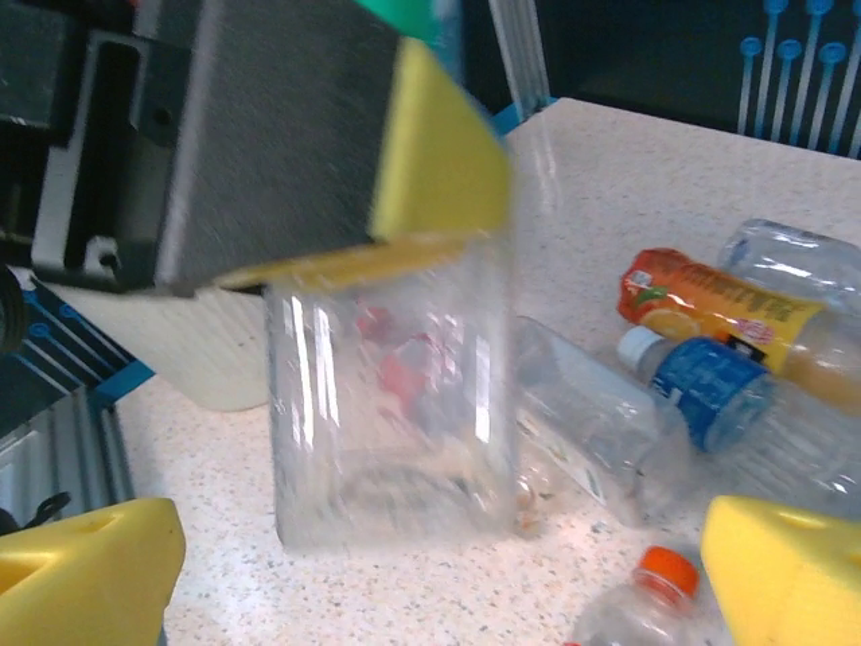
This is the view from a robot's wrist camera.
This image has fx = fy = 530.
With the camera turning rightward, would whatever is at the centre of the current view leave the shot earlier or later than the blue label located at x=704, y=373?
earlier

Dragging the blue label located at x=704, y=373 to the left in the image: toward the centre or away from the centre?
toward the centre

